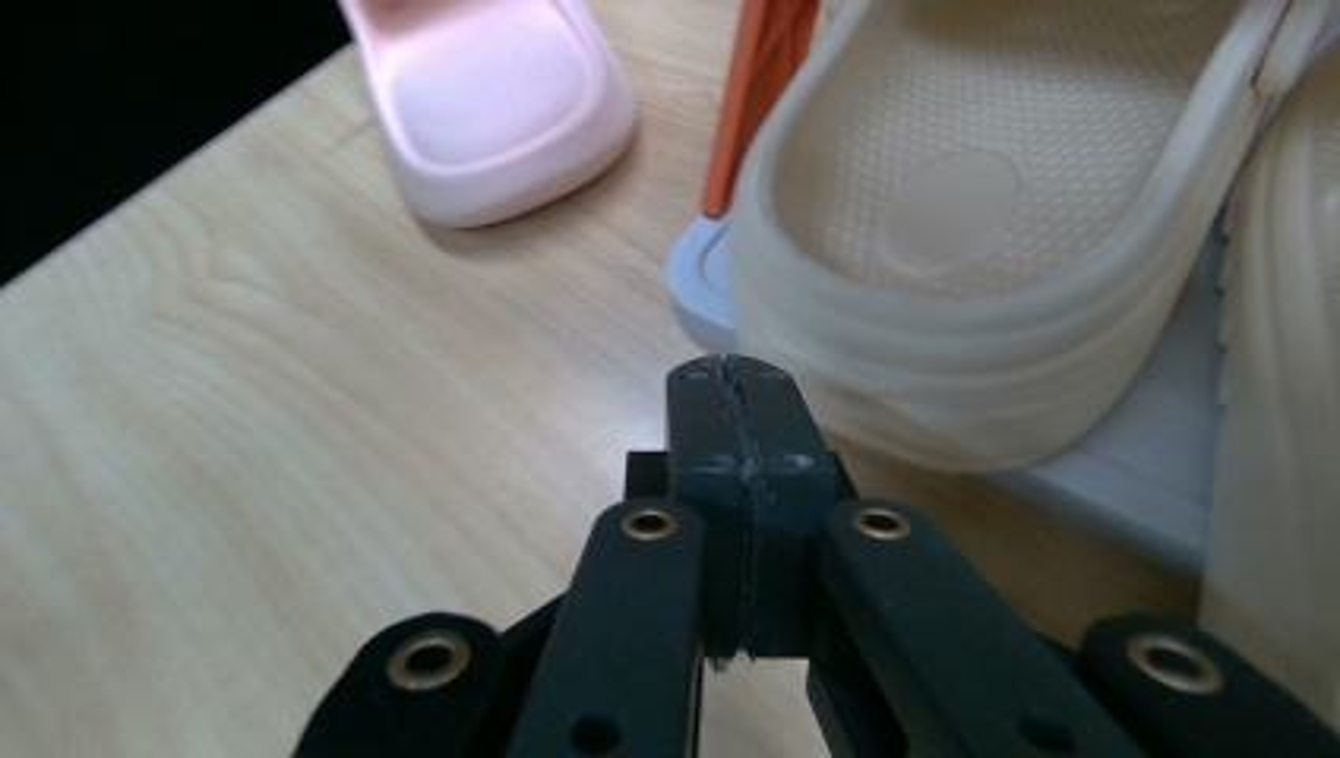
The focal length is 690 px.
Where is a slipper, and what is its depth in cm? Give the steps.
Position in the image: (500, 86)
Opposite edges: (379, 124), (608, 51)
Size in pixels = sqrt((608 - 379)^2 + (124 - 51)^2) = 240 px
Physical size ≈ 8.4 cm
Depth = focal length * physical size / size in pixels = 690 * 8.4 / 240 = 24.1 cm
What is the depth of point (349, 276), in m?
0.243
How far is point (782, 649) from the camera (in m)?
0.081
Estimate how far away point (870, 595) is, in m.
0.062
